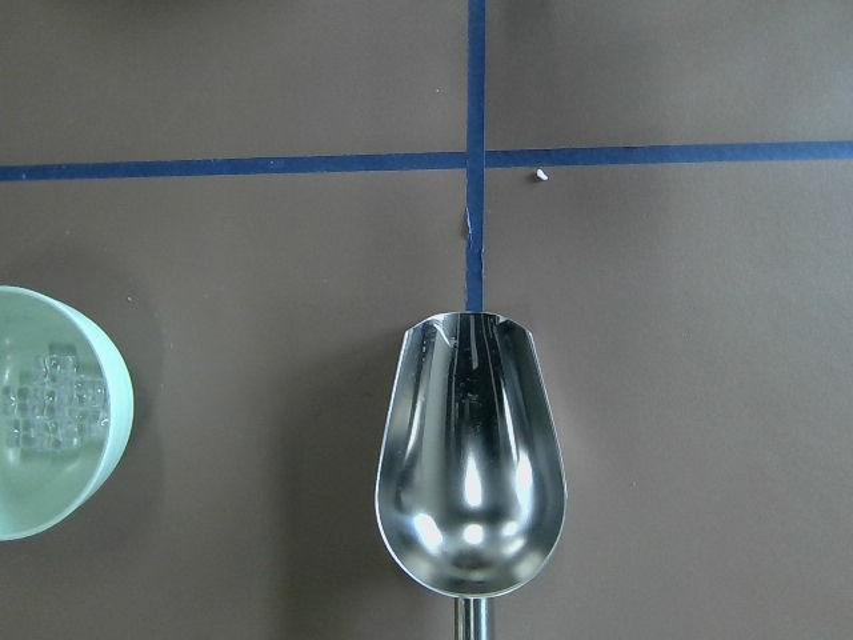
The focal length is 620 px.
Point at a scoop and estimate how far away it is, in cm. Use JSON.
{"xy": [468, 454], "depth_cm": 33.2}
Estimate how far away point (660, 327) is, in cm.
34.6
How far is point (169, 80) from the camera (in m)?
0.384
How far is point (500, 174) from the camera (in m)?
0.359
